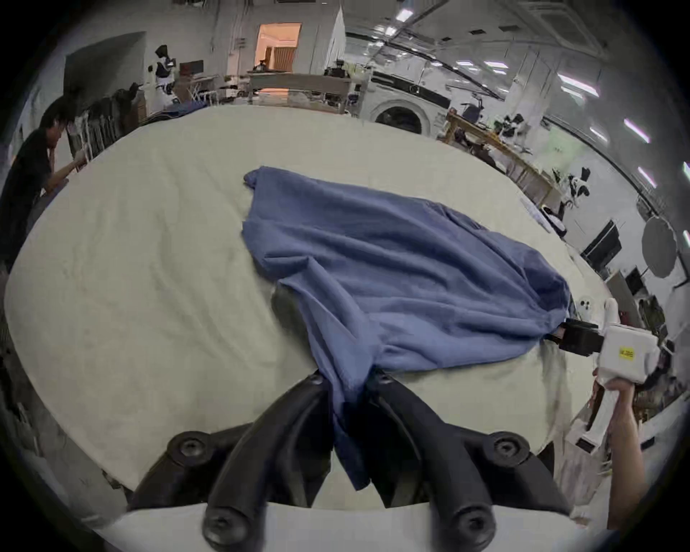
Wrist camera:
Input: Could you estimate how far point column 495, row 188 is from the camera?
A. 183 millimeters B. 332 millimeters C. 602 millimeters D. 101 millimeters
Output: C.
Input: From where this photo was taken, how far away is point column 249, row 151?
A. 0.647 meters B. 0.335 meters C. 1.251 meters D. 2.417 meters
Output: B.
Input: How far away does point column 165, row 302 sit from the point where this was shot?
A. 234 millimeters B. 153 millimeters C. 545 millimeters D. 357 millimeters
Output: B.
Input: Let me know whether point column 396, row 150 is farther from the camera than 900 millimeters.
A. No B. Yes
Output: A.
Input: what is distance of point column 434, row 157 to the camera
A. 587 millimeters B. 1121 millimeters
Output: A.
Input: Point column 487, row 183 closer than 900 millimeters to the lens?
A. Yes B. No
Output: A.
